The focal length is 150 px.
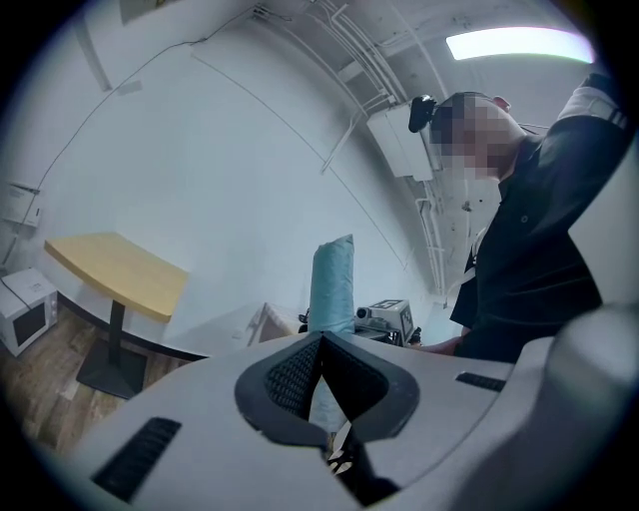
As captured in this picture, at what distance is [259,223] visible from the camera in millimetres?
1091

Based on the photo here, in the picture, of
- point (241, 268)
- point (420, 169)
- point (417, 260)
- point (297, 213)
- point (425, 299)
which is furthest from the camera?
point (425, 299)

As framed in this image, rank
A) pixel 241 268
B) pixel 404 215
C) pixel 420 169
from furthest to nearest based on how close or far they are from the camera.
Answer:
1. pixel 404 215
2. pixel 420 169
3. pixel 241 268

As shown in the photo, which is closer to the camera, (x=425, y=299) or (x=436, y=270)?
(x=436, y=270)

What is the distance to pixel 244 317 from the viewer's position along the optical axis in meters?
1.118

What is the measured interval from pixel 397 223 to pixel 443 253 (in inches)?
53.79

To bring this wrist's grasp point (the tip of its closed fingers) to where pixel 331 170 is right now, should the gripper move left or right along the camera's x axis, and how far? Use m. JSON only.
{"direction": "right", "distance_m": 0.102}

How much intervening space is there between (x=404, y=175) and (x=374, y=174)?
398 mm

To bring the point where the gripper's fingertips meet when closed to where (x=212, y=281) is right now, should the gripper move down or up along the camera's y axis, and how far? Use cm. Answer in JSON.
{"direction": "down", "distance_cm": 14.9}

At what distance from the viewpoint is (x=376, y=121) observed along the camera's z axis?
1245 millimetres

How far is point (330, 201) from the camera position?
1.460 meters

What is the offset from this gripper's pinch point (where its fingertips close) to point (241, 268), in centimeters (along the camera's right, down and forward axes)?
(-61.6, 6.0, 95.1)

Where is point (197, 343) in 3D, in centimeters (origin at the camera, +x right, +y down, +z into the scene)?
(-98.8, 71.8, 88.9)

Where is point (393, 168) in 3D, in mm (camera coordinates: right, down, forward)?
(947, -1123, 1692)

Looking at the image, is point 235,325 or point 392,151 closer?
point 235,325

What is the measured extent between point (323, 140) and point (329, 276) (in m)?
1.599

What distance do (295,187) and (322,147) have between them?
54.0cm

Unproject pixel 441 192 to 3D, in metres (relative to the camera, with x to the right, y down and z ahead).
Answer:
(2.045, -1.054, 2.041)

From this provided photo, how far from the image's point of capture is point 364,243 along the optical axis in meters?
1.884

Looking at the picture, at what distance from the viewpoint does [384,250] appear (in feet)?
7.248

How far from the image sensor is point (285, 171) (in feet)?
3.730

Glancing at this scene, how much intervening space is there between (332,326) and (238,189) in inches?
44.99

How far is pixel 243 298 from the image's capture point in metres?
1.097

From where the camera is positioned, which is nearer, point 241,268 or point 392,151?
point 241,268

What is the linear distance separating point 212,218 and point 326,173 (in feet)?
3.586

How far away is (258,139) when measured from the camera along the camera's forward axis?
95.2 centimetres

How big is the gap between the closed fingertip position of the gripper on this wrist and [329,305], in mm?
66
